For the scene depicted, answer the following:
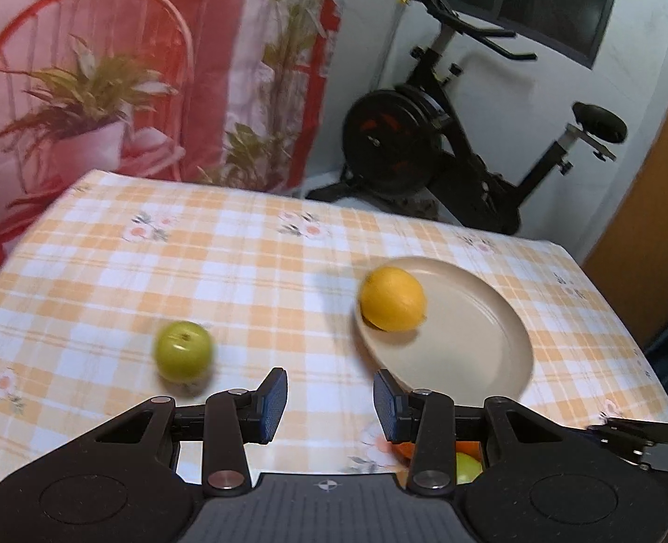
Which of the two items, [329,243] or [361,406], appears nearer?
[361,406]

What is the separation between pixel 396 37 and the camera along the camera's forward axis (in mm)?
1407

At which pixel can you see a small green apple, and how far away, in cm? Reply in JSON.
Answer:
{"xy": [183, 350], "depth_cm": 22.1}

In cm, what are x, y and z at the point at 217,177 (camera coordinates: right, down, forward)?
(-27.6, -22.6, 78.2)

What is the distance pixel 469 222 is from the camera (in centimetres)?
132.9

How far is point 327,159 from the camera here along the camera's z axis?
5.397ft

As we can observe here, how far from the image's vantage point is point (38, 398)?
0.185 metres

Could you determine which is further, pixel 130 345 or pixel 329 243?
pixel 329 243

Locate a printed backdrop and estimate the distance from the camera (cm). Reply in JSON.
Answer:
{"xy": [101, 94], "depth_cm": 40.8}

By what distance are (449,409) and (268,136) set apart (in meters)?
0.885

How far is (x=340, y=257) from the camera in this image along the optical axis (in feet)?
1.334

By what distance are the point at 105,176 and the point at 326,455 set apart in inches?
19.63

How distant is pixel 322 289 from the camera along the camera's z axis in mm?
357

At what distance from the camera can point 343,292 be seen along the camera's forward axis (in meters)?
0.360

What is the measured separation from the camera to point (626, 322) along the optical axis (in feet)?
2.324

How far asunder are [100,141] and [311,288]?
441 mm

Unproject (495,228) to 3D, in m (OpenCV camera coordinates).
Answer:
(0.616, -0.169, 1.233)

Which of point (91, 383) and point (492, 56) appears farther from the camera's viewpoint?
point (492, 56)

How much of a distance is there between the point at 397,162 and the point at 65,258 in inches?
50.46

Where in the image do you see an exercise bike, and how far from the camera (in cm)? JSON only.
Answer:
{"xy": [453, 155], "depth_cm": 123.4}
